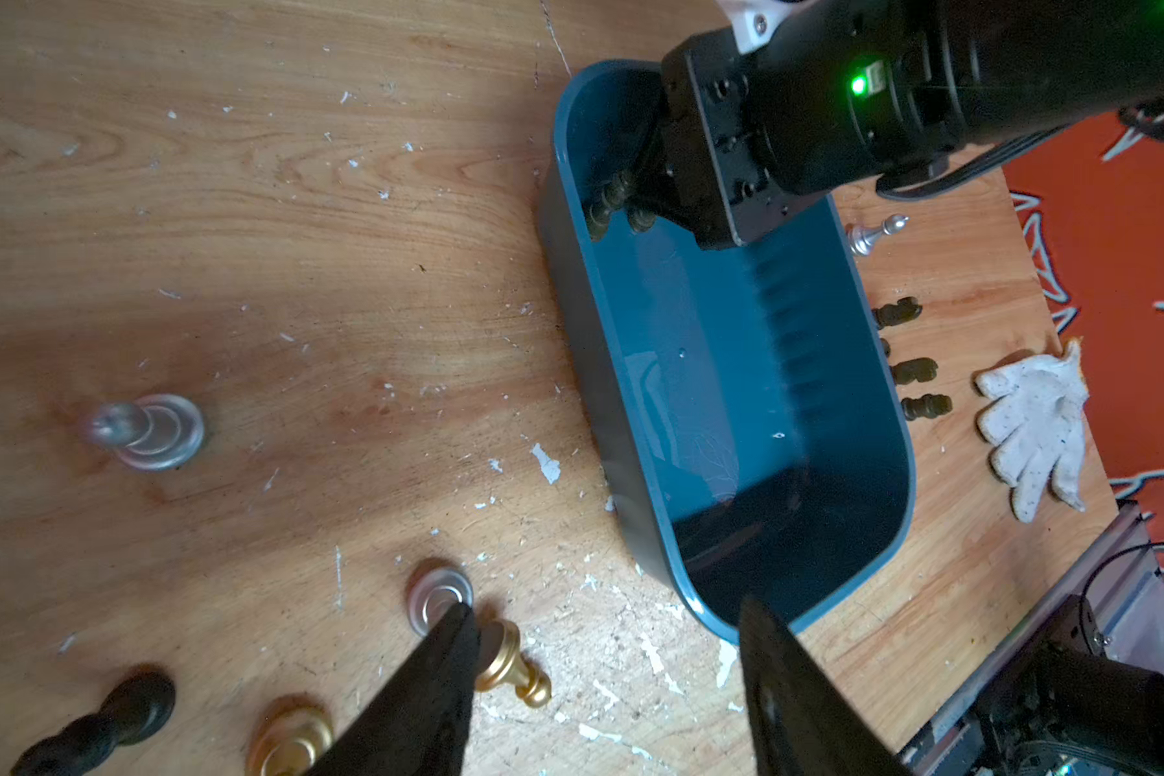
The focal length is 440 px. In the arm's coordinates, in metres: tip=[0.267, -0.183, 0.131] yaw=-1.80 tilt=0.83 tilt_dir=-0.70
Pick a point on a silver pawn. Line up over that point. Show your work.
Silver pawn: pixel (149, 431)
Where the gripper would land: (489, 555)
Error right in the image ≈ -0.113 m
Error up in the image ≈ 0.044 m
Image right, in the arm's axes = (cos(yaw), sin(yaw)) = (cos(-1.80), sin(-1.80)) = (-0.227, -0.974)
Image up, in the arm's axes = (-sin(yaw), cos(yaw)) = (0.974, -0.227)
Move = error right · image right + error up · image up = -0.113 · (-0.227, -0.974) + 0.044 · (0.974, -0.227) = (0.069, 0.100) m
New position = tip + move = (0.267, -0.183) + (0.069, 0.100) = (0.336, -0.083) m
Distance to move = √(0.069² + 0.100²) = 0.121 m
Lined up before the move (within 0.02 m)? 0.121 ≥ 0.02, so no
